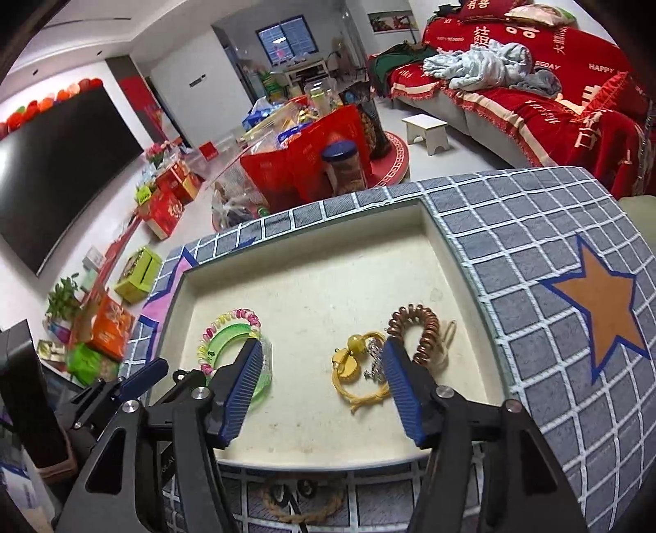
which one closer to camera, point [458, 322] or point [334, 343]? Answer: Depth-wise, of point [458, 322] and point [334, 343], the nearer is point [458, 322].
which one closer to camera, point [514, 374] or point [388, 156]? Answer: Depth-wise, of point [514, 374] and point [388, 156], the nearer is point [514, 374].
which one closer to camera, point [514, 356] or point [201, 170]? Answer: Depth-wise, of point [514, 356] and point [201, 170], the nearer is point [514, 356].
